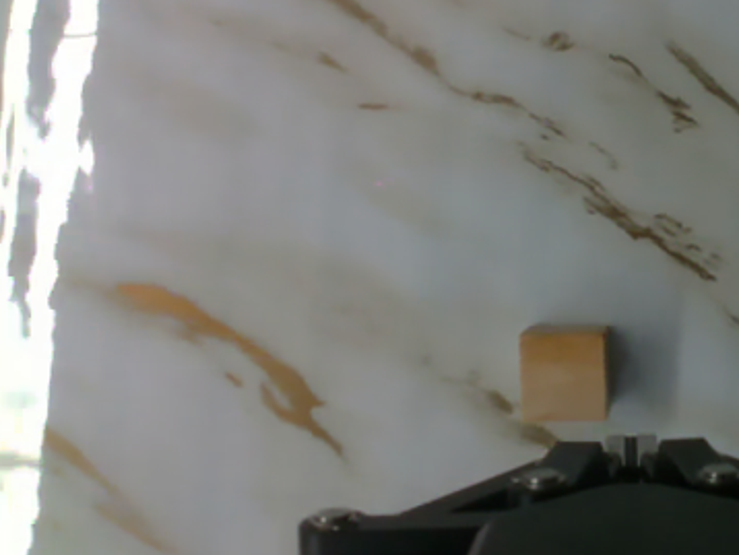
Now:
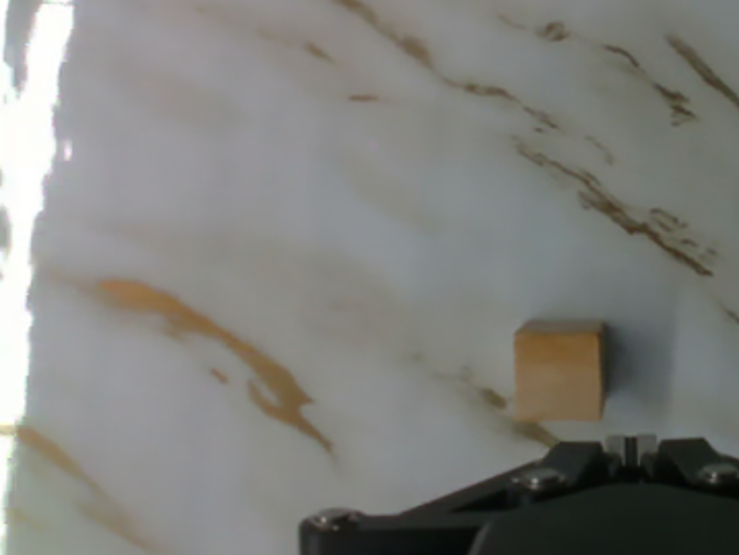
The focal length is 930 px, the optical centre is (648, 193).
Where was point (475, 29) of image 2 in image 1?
[483, 40]
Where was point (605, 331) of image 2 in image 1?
[611, 334]
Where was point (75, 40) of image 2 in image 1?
[99, 53]
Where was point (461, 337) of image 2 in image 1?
[468, 341]
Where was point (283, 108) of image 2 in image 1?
[297, 118]
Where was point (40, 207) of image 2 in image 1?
[65, 214]
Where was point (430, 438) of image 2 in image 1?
[437, 441]
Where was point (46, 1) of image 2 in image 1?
[72, 16]
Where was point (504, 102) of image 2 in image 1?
[510, 110]
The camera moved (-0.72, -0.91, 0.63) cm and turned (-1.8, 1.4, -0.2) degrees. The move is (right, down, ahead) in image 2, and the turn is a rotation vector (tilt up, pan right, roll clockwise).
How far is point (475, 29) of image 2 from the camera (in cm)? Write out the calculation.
Same point in image 1: (483, 40)
Lens distortion: small
With the camera's turn undone = (483, 40) rotated by (1.8, -1.4, 0.2) degrees = (459, 8)
Shift in y = 8 - 29 = -21 px
Pixels from centre = 8 - 193 = -185 px
Depth = (focal length * move down - pixels from centre * move ahead) / shift = (930 * (-0.91) - (-185) * 0.63) / (-21) = (-846.3 - (-116.55)) / (-21) = -729.75 / (-21) = 34.8 cm
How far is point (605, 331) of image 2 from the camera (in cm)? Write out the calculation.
Same point in image 1: (611, 334)
Lens distortion: small
With the camera's turn undone = (611, 334) rotated by (1.8, -1.4, 0.2) degrees = (588, 304)
Shift in y = 304 - 331 = -27 px
Pixels from centre = 304 - 193 = 111 px
Depth = (focal length * move down - pixels from centre * move ahead) / shift = (930 * (-0.91) - 111 * 0.63) / (-27) = (-846.3 - 69.93) / (-27) = -916.23 / (-27) = 33.9 cm
